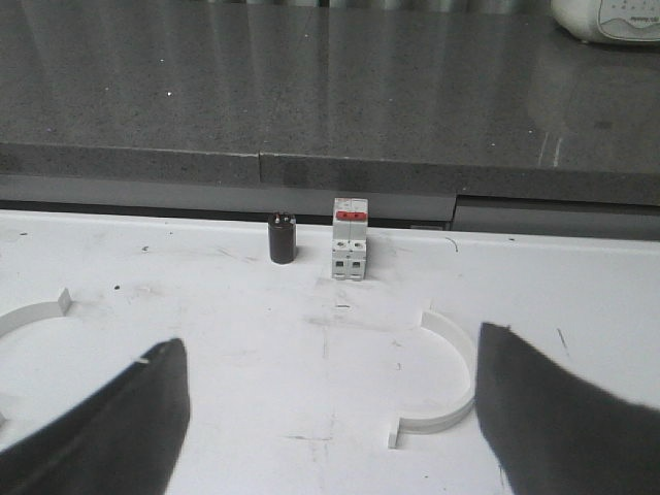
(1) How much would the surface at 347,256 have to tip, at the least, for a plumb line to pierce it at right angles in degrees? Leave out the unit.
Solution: 88
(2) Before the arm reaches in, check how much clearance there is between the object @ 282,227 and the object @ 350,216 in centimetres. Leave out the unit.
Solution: 4.2
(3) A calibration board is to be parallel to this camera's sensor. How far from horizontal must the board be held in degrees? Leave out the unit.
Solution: 50
